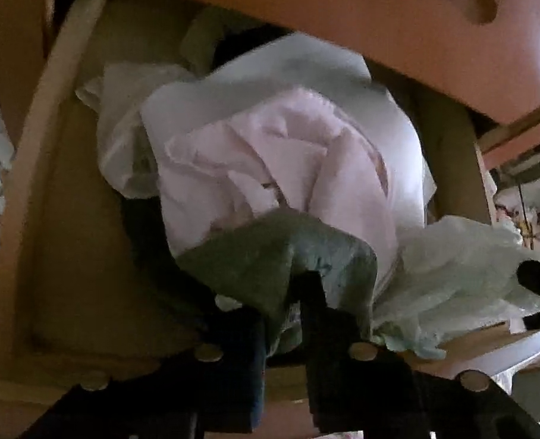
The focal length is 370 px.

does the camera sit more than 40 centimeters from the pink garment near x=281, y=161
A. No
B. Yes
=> A
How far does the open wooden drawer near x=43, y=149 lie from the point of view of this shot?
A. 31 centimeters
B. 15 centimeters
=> B
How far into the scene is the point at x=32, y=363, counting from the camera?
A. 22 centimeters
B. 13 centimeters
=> B
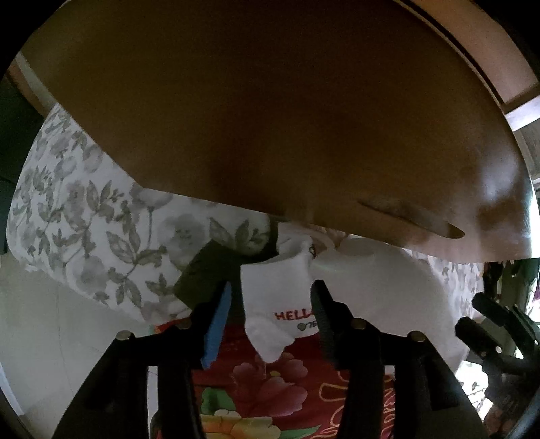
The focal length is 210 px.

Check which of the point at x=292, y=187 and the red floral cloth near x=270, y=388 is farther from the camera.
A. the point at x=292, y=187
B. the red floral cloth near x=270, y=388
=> B
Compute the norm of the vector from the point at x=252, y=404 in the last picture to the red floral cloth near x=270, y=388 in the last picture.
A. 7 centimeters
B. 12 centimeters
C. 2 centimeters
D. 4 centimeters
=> C
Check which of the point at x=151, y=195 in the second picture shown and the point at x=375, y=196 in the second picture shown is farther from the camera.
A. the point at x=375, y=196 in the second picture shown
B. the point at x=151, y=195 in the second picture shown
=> B
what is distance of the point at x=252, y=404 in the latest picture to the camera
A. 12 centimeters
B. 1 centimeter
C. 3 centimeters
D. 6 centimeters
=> A
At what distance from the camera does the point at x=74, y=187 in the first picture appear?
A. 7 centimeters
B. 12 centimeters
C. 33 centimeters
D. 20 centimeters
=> D
